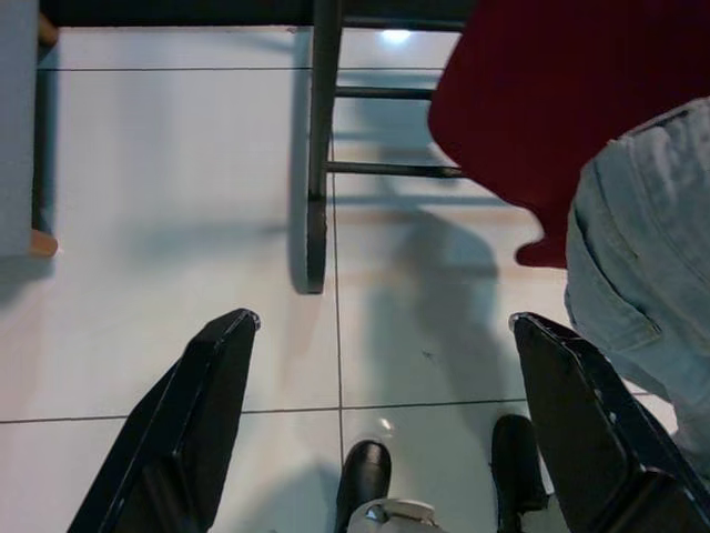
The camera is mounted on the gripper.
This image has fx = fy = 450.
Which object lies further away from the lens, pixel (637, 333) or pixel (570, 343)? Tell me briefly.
Pixel (637, 333) is farther.
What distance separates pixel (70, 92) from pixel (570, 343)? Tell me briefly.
It's about 34.6 in.
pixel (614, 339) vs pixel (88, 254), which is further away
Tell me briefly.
Pixel (88, 254).
